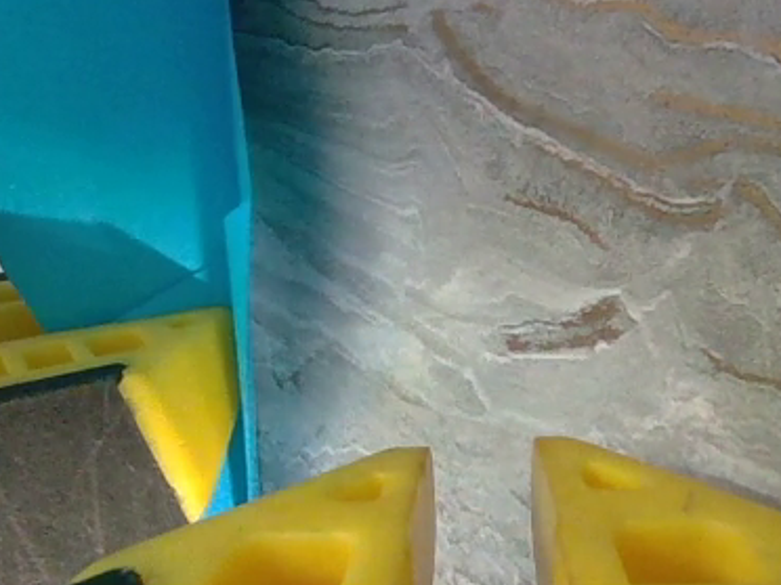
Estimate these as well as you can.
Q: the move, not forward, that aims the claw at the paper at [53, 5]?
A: 72 millimeters to the left / 39 millimeters up.
